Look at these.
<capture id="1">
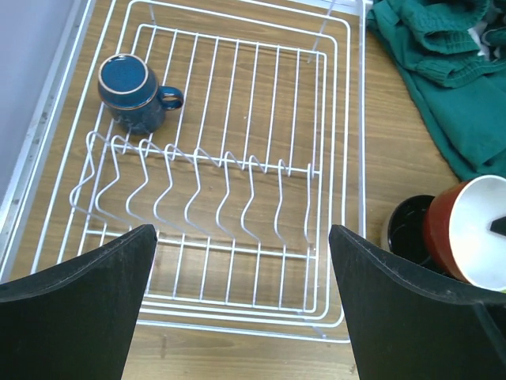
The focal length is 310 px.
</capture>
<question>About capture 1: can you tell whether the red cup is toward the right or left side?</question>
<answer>right</answer>
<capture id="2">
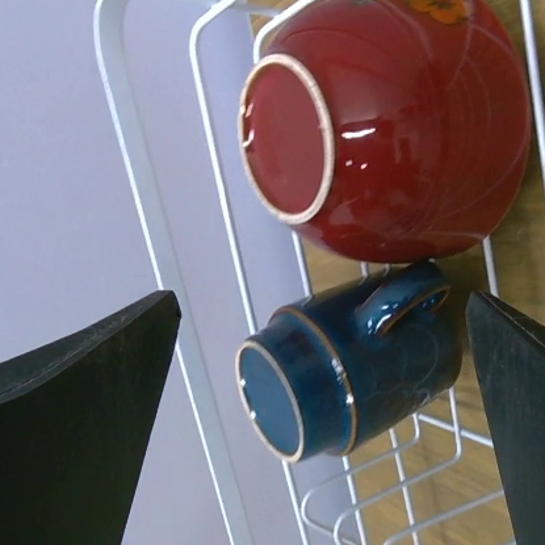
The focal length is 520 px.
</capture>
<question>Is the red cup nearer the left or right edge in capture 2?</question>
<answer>right</answer>
